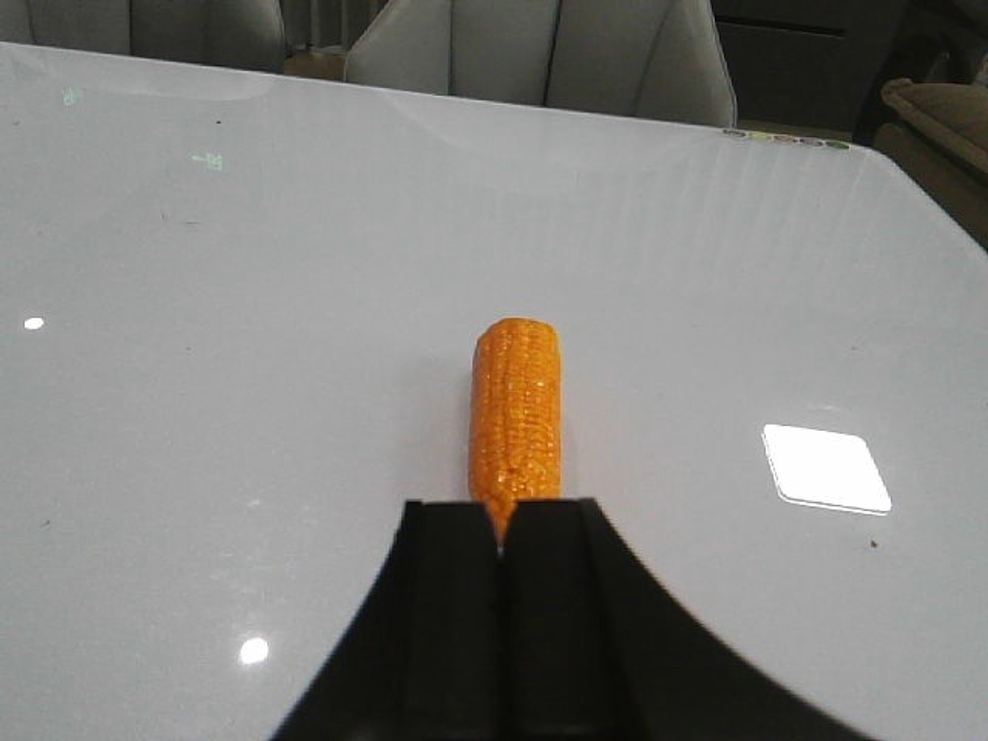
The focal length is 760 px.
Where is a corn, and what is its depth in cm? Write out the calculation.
Position in the image: (517, 408)
Opposite edges: (470, 429), (561, 429)
Size in the image = 561 - 470 = 91 px
Actual size ≈ 4.0 cm
Depth = focal length * actual size / size in the image = 760 * 4.0 / 91 = 33.4 cm
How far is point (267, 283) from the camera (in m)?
0.475
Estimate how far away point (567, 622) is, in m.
0.091
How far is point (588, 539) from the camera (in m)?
0.106
